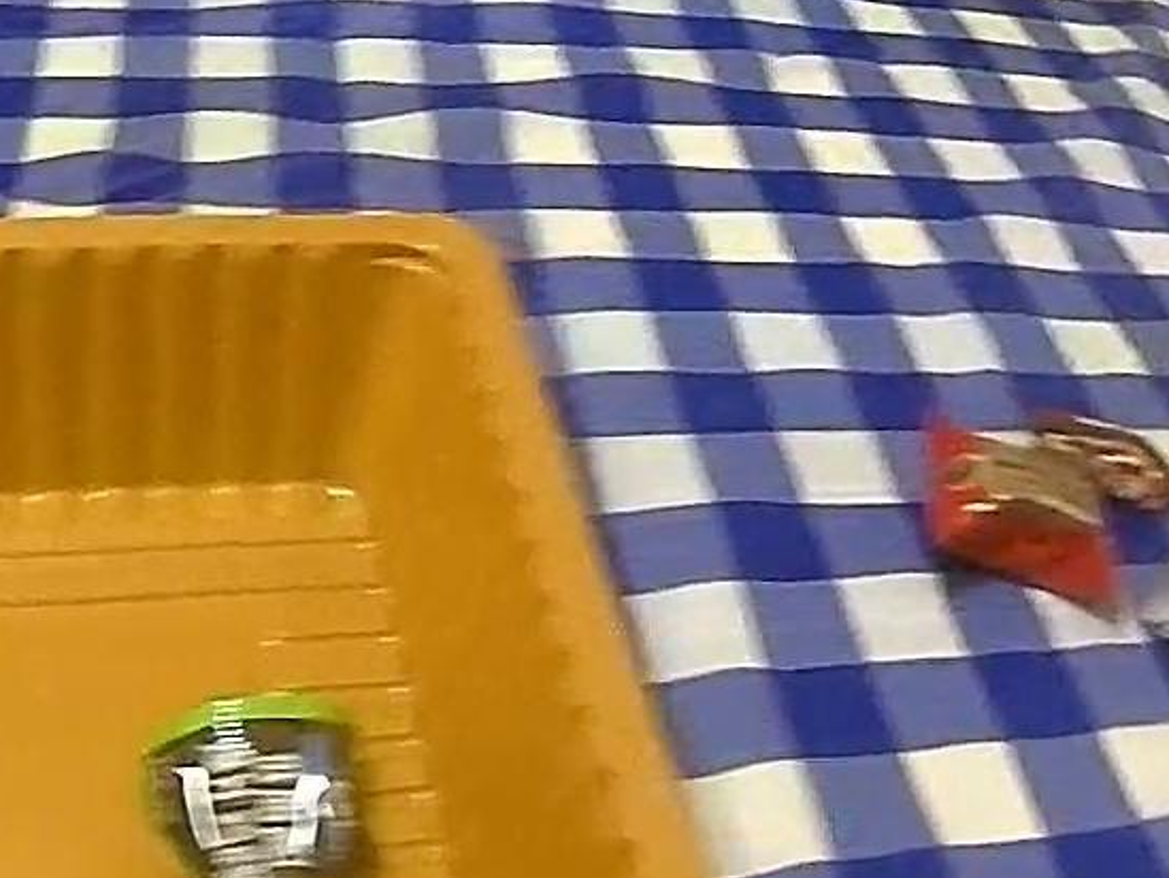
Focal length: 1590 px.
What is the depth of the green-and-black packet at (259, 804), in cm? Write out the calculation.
True size ~ 4.2 cm
Edges: (155, 819), (356, 792)
Size in the image = sqrt((356 - 155)**2 + (819 - 792)**2) = 203 px
Distance = focal length * true size / size in the image = 1590 * 4.2 / 203 = 32.9 cm
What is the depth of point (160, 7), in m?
0.562
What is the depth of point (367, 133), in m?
0.525
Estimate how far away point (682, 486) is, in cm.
42.6
